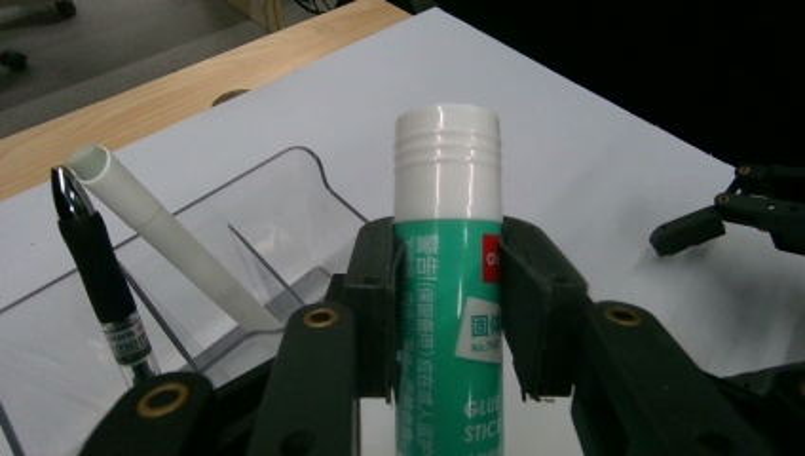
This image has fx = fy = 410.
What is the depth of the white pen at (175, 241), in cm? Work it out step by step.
Physical size ≈ 1.3 cm
Endpoints: (161, 256), (187, 230)
Size in the image = √((187 - 161)² + (256 - 230)²) = 37 px
Distance = focal length · physical size / size in the image = 410 · 1.3 / 37 = 14.4 cm
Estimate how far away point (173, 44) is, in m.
1.435
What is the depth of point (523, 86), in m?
0.396
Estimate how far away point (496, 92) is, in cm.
38.8
